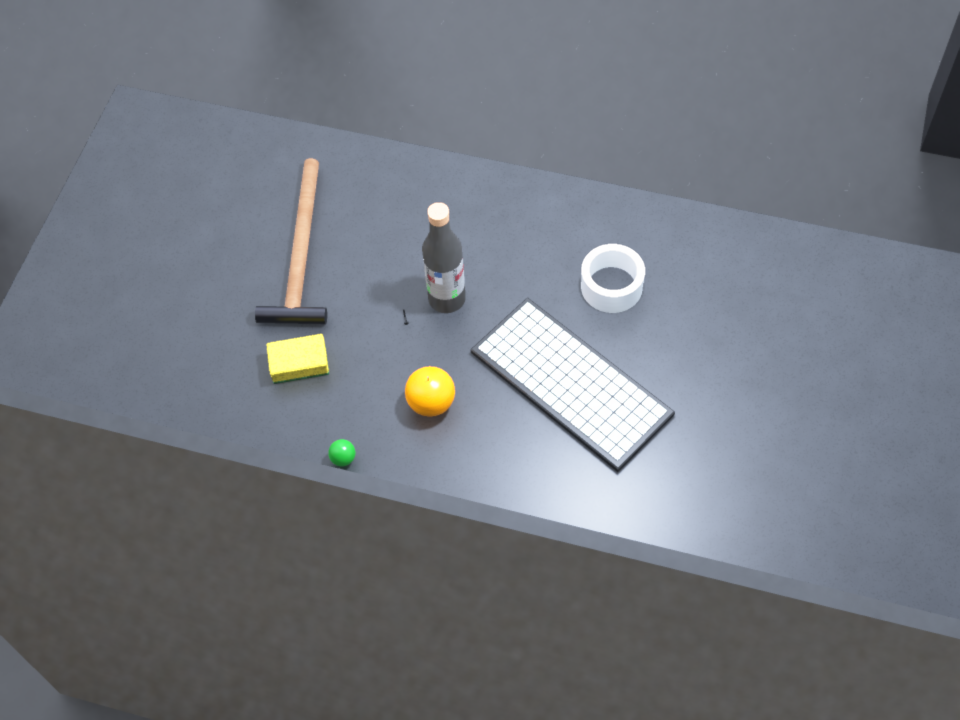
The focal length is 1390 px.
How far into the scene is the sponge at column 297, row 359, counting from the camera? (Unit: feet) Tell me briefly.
6.9 ft from the camera.

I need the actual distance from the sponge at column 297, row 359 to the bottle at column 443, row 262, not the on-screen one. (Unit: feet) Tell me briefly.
It's about 0.9 ft.

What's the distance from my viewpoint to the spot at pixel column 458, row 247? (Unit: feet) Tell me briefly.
Estimated at 6.8 ft.

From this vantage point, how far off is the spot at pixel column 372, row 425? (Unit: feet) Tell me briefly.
Looks like 6.9 ft.

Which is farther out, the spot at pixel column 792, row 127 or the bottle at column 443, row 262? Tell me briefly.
the spot at pixel column 792, row 127

